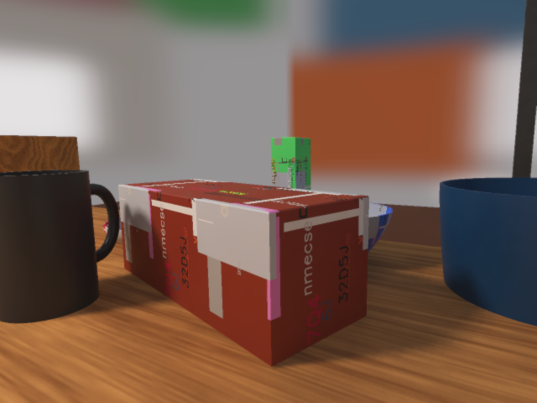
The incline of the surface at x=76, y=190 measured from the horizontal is 90 degrees.
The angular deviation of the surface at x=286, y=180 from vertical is 0 degrees.
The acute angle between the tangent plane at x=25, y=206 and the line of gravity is 0 degrees.
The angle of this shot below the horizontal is 8 degrees.
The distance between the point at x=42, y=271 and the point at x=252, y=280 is 6.0 inches.
